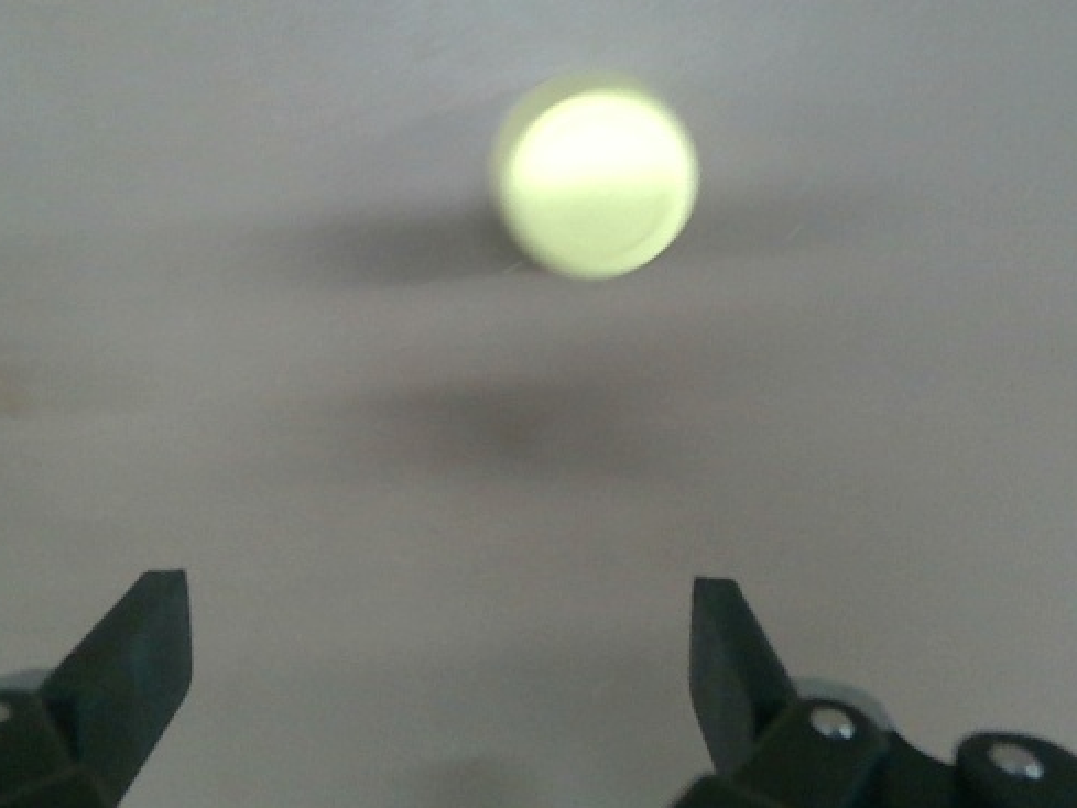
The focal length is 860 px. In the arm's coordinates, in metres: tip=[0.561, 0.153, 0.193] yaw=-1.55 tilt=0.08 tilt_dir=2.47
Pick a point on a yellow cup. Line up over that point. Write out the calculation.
Yellow cup: at (600, 186)
Where the gripper would land: (498, 345)
Offset right in the picture ≈ 0.036 m
Offset up in the picture ≈ 0.071 m
Picture right, in the arm's axes = (cos(yaw), sin(yaw)) = (cos(-1.55), sin(-1.55)) = (0.021, -1.000)
Picture up, in the arm's axes = (-sin(yaw), cos(yaw)) = (1.000, 0.021)
Move = offset right * picture right + offset up * picture up = 0.036 * (0.021, -1.000) + 0.071 * (1.000, 0.021) = (0.072, -0.035) m
Goal = tip + move = (0.561, 0.153) + (0.072, -0.035) = (0.633, 0.118) m
Length of the move = sqrt(0.072^2 + (-0.035)^2) = 0.080 m
Lined up already (within 0.02 m)? 0.080 >= 0.02, so no
